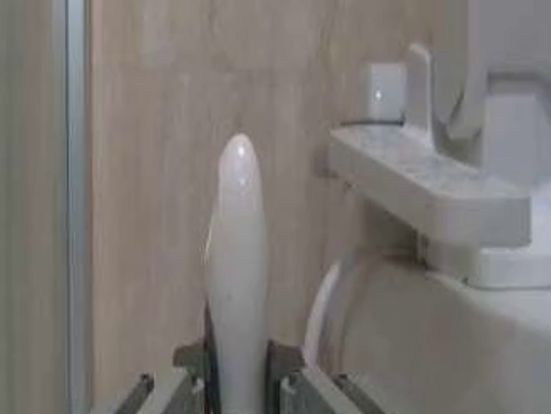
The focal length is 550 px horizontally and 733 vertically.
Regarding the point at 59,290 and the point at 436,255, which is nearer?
the point at 436,255

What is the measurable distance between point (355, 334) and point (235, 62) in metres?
0.334

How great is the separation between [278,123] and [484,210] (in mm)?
483

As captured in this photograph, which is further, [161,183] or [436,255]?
[161,183]

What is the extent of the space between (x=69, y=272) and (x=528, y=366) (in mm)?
569

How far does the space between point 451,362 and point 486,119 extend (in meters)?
0.171

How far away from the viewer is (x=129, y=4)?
2.481 feet

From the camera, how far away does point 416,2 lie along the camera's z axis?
849mm

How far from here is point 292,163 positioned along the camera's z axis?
0.801 metres

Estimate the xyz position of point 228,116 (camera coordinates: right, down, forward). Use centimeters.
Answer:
(-7.1, -9.6, 78.2)

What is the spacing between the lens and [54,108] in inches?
27.82

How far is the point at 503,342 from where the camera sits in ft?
1.393

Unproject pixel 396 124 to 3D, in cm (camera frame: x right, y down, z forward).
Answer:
(14.4, -7.4, 68.3)

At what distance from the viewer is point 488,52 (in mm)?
509

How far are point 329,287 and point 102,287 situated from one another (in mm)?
327

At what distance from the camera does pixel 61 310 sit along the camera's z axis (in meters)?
0.722

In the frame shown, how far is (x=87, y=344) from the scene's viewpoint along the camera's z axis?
0.728 m

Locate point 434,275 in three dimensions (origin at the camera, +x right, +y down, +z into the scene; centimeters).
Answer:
(14.1, 4.7, 51.1)

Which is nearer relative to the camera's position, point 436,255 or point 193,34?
point 436,255

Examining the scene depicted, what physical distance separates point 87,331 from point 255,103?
13.31 inches

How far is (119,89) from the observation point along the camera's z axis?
0.750 meters
